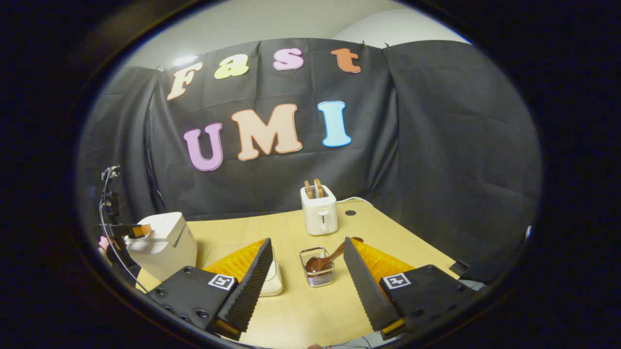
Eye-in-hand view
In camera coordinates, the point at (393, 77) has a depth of 81.2 cm.
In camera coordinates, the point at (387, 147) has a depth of 93.1 cm.
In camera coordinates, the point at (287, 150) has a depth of 84.3 cm.
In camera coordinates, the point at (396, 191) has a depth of 99.9 cm.
